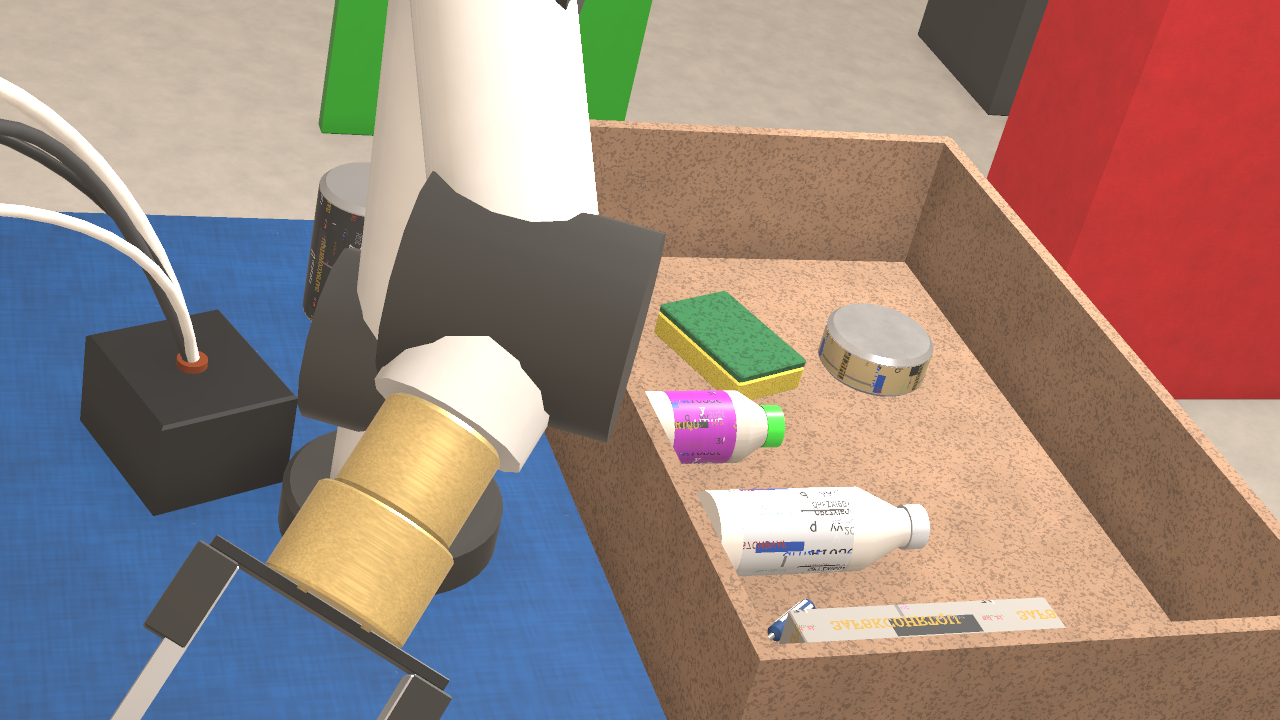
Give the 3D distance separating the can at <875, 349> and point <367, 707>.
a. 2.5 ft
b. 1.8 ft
b.
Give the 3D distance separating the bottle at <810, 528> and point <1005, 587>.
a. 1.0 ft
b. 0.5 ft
b.
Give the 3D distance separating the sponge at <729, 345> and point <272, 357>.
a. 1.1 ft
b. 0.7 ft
a.
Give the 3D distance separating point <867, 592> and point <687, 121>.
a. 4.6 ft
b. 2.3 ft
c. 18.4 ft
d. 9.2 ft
d.
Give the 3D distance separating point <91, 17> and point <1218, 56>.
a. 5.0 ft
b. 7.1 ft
b.
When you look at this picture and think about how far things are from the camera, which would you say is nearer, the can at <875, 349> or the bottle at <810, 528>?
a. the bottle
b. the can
a.
